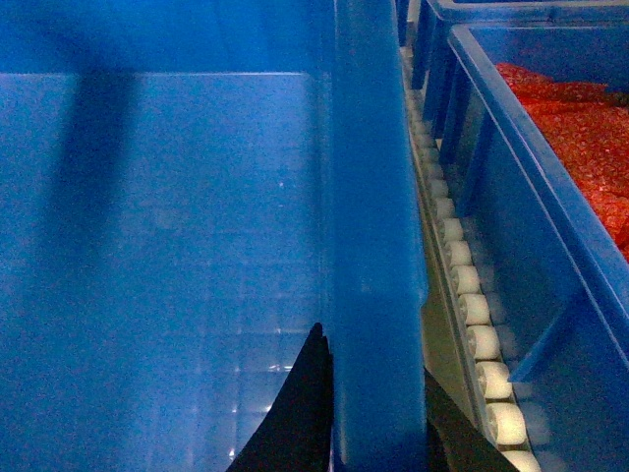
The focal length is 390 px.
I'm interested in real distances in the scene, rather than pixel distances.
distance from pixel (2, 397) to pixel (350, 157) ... 10 inches.
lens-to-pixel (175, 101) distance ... 11 inches.
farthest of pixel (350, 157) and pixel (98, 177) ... Pixel (98, 177).
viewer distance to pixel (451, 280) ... 16 inches.
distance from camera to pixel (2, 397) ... 8 inches.
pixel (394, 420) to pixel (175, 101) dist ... 11 inches.
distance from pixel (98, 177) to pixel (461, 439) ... 11 inches.
